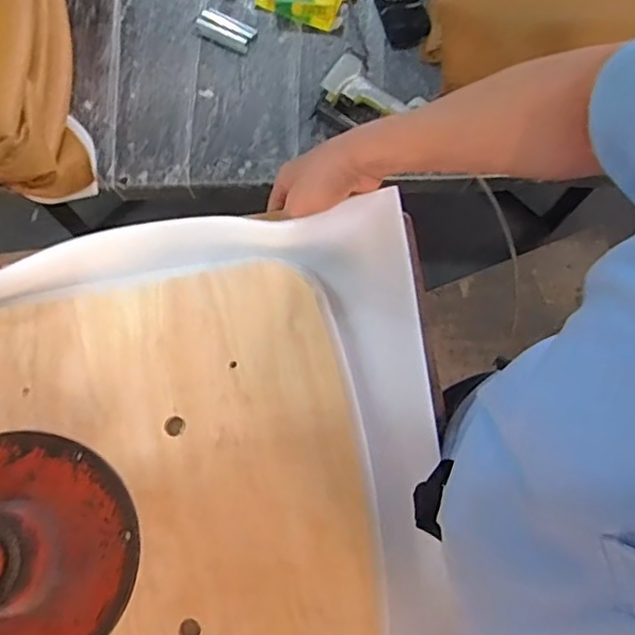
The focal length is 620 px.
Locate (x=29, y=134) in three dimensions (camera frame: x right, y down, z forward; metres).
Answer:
(-0.439, -0.278, 0.963)

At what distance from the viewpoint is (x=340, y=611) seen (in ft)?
1.694

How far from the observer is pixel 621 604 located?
258 mm

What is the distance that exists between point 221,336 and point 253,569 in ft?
0.687

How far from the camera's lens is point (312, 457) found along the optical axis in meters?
0.545

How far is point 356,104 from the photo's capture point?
3.583ft

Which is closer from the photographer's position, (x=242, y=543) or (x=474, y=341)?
(x=242, y=543)

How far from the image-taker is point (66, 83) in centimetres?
107.2

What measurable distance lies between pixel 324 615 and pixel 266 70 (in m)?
0.938

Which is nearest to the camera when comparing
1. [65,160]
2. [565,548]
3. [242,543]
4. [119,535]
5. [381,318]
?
[565,548]

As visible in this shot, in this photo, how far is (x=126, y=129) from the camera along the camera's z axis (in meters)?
1.104

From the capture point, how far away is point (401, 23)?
113.1 cm

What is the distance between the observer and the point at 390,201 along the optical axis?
0.622 meters

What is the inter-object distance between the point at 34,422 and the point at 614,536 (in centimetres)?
47.7

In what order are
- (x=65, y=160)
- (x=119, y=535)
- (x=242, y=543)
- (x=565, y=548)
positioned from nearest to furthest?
1. (x=565, y=548)
2. (x=119, y=535)
3. (x=242, y=543)
4. (x=65, y=160)

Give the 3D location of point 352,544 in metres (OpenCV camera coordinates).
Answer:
(0.030, 0.194, 0.527)

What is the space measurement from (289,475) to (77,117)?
836mm

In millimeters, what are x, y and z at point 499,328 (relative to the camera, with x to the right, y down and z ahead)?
(433, 27, 1472)

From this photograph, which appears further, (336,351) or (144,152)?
(144,152)

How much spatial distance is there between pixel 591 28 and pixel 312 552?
38.46 inches

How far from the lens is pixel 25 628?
0.365 meters

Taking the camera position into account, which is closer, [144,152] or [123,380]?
[123,380]

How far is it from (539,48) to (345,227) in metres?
0.676
